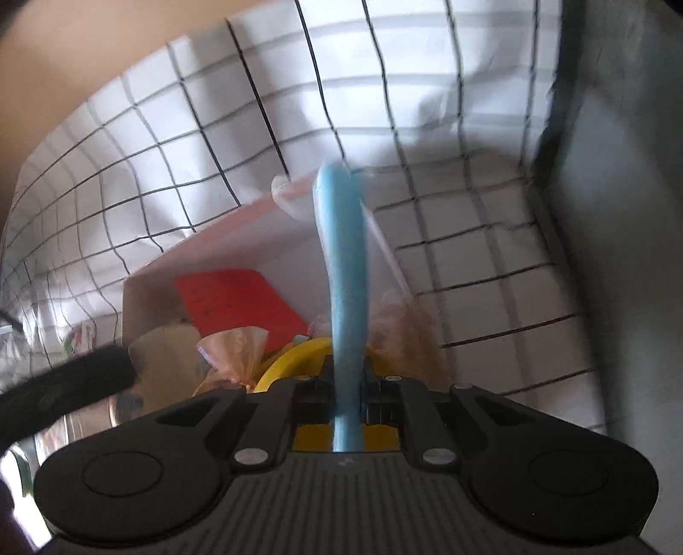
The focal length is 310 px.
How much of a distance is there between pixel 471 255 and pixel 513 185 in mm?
70

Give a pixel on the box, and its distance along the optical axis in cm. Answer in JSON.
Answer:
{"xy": [239, 231], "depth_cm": 19.9}

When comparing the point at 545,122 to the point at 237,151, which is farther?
the point at 237,151

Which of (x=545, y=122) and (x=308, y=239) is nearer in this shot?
(x=545, y=122)

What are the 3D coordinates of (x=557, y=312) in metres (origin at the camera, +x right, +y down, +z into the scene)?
(0.138, 0.008, 0.165)

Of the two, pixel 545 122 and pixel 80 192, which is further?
pixel 80 192

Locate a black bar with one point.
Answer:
(64, 384)

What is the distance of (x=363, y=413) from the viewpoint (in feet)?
0.29

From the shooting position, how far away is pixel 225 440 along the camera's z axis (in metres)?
0.07

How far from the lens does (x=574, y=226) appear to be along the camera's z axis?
0.507 ft

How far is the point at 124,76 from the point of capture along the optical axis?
0.13 meters

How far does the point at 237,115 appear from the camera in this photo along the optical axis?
17.2 cm

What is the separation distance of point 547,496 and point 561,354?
152 mm

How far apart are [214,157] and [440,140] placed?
155 mm

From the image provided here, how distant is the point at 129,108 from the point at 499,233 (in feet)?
0.91

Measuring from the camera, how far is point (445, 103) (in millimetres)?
153

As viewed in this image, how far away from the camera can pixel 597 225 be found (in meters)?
0.13

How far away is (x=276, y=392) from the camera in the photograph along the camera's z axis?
0.273 ft

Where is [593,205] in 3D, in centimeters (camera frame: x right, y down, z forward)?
(14.5, -5.4, 13.0)
